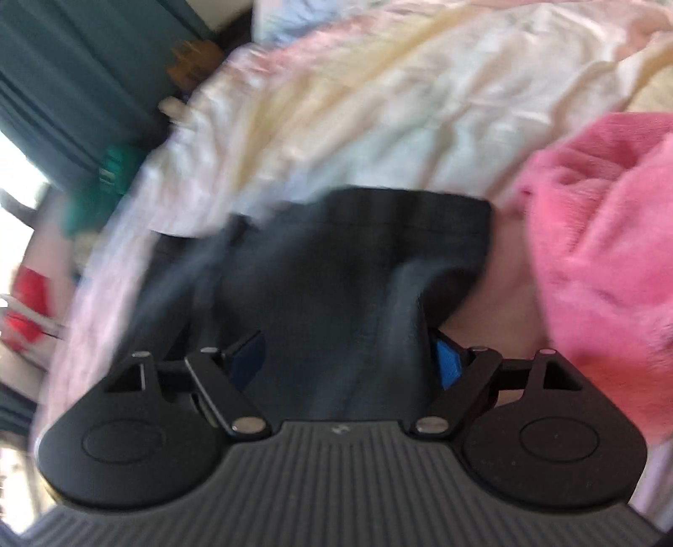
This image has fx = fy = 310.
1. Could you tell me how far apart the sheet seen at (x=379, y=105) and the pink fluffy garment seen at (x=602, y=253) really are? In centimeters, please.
28.3
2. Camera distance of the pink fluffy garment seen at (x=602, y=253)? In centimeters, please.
9.9
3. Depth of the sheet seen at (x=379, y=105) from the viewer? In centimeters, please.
31.4
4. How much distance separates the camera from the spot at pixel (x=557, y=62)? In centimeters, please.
20.2
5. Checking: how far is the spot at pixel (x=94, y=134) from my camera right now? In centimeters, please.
115.7
